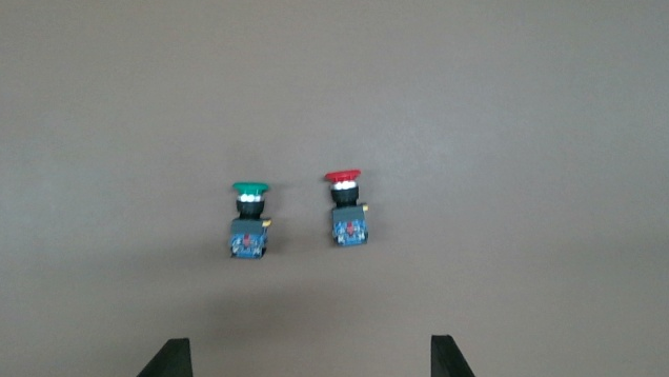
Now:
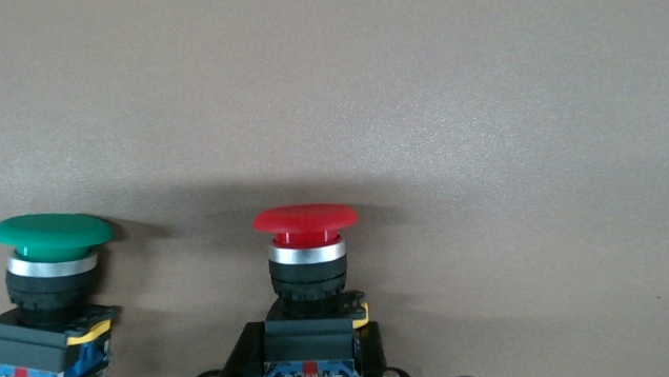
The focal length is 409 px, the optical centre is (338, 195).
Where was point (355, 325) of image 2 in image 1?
[363, 209]
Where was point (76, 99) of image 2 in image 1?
[247, 137]
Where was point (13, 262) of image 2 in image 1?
[239, 197]
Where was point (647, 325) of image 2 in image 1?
[471, 204]
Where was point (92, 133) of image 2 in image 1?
[254, 150]
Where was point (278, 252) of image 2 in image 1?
[334, 185]
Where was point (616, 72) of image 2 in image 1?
[449, 112]
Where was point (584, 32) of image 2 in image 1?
[436, 98]
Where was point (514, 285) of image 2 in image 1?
[421, 193]
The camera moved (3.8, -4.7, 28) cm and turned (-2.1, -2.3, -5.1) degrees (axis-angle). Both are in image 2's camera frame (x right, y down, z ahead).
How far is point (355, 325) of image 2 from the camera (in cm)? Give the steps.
Same point in image 1: (363, 209)
Lens distortion: small
Without the rotation = (363, 209) rotated by (2.1, 2.3, 5.1) degrees = (379, 197)
Parallax in y = 197 - 325 = -128 px
Pixels from centre = 197 - 195 = 2 px
Depth = (focal length * move down - pixels from centre * move ahead) / parallax = (409 * (-4.7) - 2 * 28) / (-128) = (-1922.3 - 56) / (-128) = -1978.3 / (-128) = 15.5 cm
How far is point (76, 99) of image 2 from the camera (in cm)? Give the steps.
Same point in image 1: (247, 137)
Lens distortion: small
Without the rotation = (247, 137) rotated by (2.1, 2.3, 5.1) degrees = (270, 115)
Parallax in x = 270 - 76 = 194 px
Pixels from centre = 270 - 338 = -68 px
Depth = (focal length * move right - pixels from centre * move ahead) / parallax = (409 * 3.8 - (-68) * 28) / 194 = (1554.2 - (-1904)) / 194 = 3458.2 / 194 = 17.8 cm
